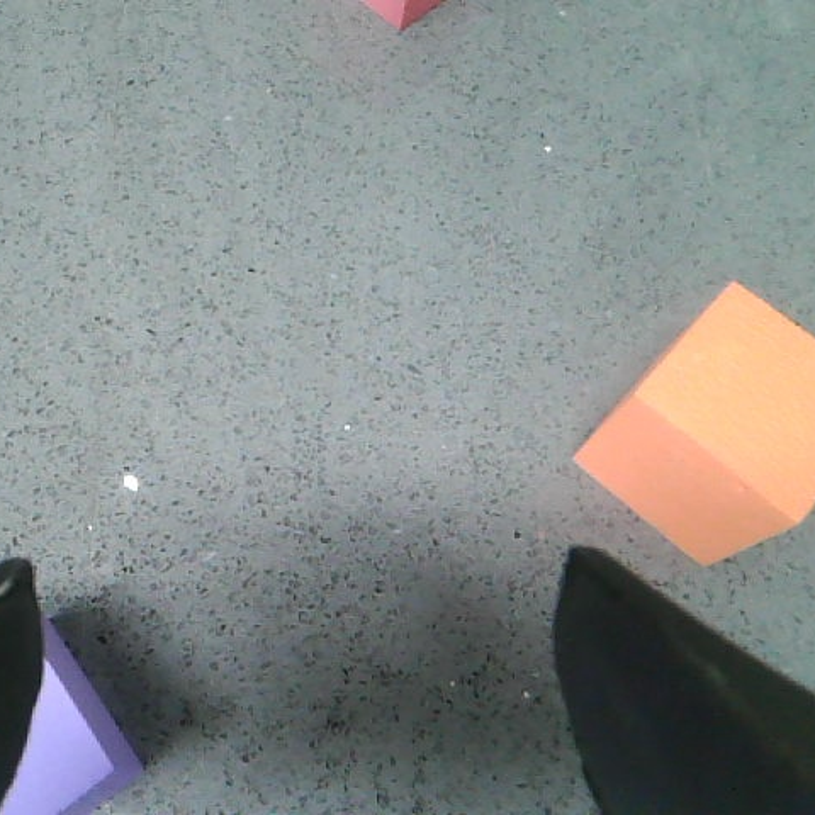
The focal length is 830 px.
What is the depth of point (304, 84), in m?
0.39
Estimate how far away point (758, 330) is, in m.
0.28
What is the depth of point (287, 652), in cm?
28.6
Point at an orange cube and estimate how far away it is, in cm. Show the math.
Position in the image: (724, 445)
Endpoints: (656, 527), (813, 338)
Apparent size = √((813 - 656)² + (527 - 338)²) = 246 px
Physical size ≈ 8.2 cm
Depth = focal length · physical size / apparent size = 830 · 8.2 / 246 = 27.7 cm
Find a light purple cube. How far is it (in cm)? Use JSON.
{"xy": [78, 759], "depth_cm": 21.6}
